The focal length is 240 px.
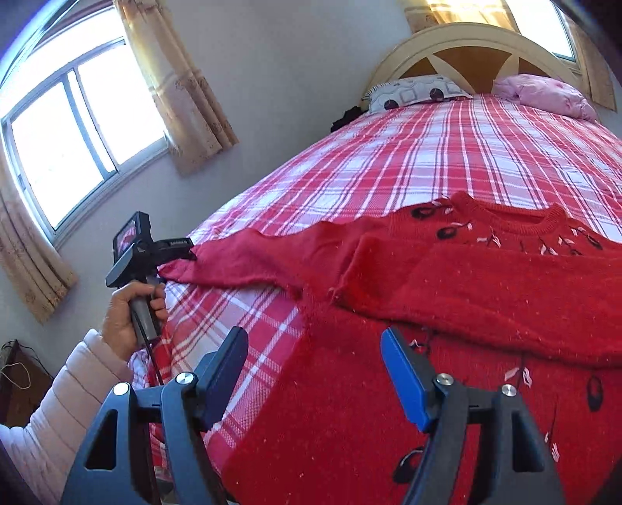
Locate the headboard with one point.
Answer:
(467, 47)

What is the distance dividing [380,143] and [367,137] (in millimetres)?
122

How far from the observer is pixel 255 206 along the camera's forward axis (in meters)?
0.527

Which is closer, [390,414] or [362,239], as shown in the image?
[390,414]

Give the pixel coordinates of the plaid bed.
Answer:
(428, 155)

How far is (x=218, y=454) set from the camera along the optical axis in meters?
0.150

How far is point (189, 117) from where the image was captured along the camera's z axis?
1.006 metres

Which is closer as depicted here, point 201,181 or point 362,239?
point 362,239

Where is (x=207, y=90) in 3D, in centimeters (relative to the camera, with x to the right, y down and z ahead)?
(-64.3, -108.7, 105.8)

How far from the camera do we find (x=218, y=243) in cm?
42.3

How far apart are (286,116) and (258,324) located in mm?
1850

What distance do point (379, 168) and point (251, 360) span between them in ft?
1.387

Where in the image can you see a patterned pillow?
(416, 91)

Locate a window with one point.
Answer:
(78,128)

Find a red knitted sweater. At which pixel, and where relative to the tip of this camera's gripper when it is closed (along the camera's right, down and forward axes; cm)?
[486,288], offset (15.2, -1.8, 4.1)

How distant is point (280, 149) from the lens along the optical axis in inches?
64.63

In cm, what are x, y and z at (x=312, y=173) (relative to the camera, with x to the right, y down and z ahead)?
(0.0, -22.9, 55.4)

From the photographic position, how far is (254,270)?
32.3 cm

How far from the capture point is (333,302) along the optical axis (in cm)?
21.7

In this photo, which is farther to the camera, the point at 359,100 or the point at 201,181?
the point at 359,100

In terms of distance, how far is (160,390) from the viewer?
0.067m

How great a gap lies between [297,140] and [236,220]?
1.541 meters
